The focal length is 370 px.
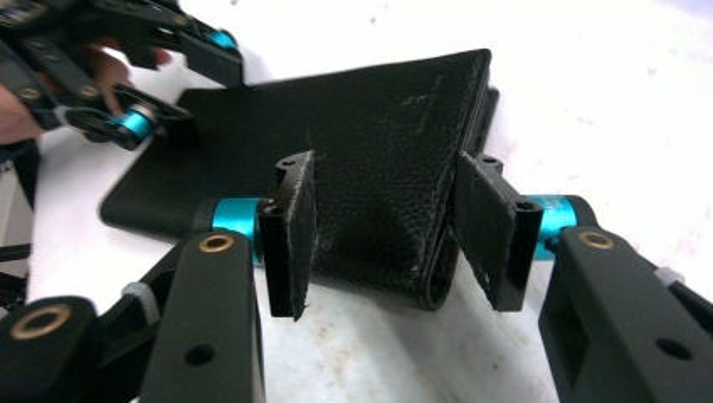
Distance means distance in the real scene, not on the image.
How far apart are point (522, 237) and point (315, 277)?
77 millimetres

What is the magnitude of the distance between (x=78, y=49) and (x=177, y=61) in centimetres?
10.3

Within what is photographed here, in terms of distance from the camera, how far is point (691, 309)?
62 millimetres

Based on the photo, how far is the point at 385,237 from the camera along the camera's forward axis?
104 mm

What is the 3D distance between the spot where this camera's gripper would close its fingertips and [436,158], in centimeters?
2.5

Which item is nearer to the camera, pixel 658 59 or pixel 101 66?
pixel 658 59

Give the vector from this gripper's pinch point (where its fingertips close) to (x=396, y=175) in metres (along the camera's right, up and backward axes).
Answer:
(0.004, 0.015, -0.003)

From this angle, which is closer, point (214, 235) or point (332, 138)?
point (214, 235)

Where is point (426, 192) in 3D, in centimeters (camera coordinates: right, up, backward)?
(2.0, 0.3, -10.6)

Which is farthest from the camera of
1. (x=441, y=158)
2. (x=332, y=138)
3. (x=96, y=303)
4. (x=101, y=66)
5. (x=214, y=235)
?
(x=101, y=66)

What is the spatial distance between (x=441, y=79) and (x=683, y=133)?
0.254 ft

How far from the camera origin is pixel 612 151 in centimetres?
11.9

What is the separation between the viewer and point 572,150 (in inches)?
4.92

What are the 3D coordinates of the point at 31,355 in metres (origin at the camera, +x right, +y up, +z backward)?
(-0.043, -0.020, -0.048)

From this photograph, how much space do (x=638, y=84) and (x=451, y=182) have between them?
8.2cm

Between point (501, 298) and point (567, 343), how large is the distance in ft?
0.05

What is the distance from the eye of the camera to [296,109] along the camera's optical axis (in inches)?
6.77

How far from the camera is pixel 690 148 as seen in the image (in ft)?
0.36

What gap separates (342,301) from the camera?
131mm

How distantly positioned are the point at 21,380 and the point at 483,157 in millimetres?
106

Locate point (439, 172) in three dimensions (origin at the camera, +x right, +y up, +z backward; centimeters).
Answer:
(2.5, 0.9, -10.8)

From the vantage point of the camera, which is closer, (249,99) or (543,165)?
(543,165)

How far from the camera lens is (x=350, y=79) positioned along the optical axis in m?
0.17

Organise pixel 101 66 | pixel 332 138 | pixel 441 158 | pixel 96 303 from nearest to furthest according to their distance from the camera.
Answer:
pixel 441 158, pixel 332 138, pixel 96 303, pixel 101 66

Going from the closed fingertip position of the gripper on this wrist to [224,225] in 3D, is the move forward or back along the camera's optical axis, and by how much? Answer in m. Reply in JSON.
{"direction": "back", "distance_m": 0.029}

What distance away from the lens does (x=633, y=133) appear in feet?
0.39

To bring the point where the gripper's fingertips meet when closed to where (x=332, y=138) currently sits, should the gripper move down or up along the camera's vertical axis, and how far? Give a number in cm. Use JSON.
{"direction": "up", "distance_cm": 3.2}
